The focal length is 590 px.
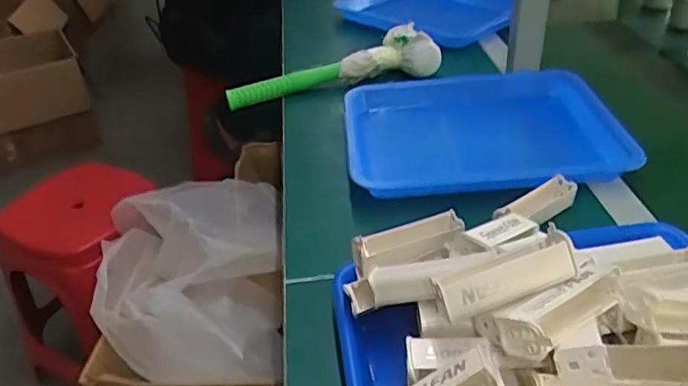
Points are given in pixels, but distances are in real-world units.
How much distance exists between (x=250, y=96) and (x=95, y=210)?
48.4 cm

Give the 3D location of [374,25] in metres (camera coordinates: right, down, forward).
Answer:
(0.068, -0.369, 1.292)

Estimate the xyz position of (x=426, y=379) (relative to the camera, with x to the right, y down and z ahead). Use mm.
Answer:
(56, 128, 401)

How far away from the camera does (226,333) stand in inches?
35.22

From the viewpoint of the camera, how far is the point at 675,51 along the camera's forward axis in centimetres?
106.0

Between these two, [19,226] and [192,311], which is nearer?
[192,311]

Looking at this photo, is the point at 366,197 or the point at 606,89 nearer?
the point at 366,197

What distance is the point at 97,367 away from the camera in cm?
90.1

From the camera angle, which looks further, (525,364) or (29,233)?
(29,233)

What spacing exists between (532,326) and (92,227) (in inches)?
37.68

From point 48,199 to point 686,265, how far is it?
115.6 centimetres

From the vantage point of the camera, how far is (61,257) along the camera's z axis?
3.572ft

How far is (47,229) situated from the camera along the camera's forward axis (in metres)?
1.134

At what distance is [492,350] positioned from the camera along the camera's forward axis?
1.378ft

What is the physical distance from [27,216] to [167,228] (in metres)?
0.321

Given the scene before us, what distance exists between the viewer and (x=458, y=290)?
15.94 inches

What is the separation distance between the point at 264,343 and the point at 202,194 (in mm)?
338

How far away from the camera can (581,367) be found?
0.379 meters

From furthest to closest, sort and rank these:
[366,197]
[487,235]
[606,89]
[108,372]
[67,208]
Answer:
[67,208]
[606,89]
[108,372]
[366,197]
[487,235]

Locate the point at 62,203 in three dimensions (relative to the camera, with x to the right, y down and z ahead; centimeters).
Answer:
(-58.1, 2.1, 121.0)

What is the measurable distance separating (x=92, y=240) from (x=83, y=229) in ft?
0.175

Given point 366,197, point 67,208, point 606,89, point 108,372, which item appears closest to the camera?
point 366,197

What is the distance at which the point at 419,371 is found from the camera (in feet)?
1.362
